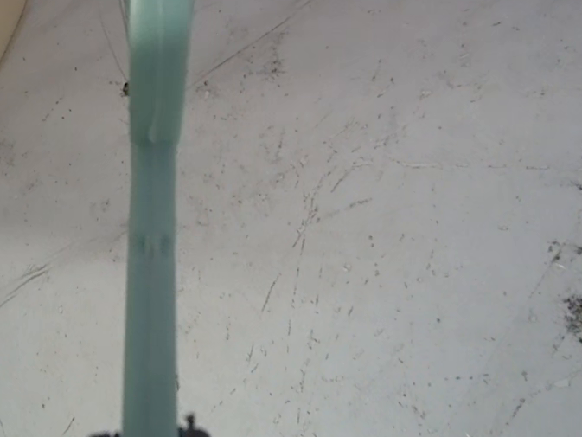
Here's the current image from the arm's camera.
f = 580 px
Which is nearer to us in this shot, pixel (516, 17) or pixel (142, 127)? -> pixel (142, 127)
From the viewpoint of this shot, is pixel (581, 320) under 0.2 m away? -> no
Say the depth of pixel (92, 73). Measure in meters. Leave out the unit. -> 0.378
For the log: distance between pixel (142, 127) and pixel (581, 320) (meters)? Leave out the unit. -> 0.263
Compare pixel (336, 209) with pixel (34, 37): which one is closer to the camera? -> pixel (336, 209)
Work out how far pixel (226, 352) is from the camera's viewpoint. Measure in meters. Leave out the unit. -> 0.347
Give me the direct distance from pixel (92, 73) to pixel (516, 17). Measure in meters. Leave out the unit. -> 0.252
